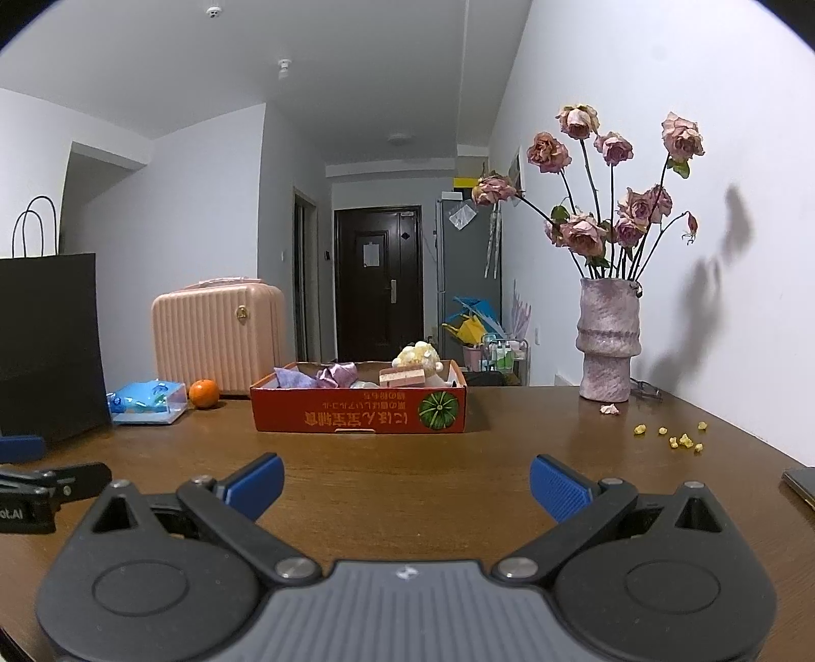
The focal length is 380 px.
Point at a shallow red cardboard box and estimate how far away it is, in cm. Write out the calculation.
Location: (281, 410)
Edges: (251, 400), (465, 396)
Size in the image = √((465 - 251)² + (400 - 396)²) = 214 px
Real size ≈ 32.3 cm
Depth = focal length · real size / size in the image = 380 · 32.3 / 214 = 57.4 cm
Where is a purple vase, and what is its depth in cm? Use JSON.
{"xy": [609, 302], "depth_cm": 62.5}
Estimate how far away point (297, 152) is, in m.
3.414
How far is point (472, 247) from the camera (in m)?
3.119
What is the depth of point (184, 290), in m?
0.727
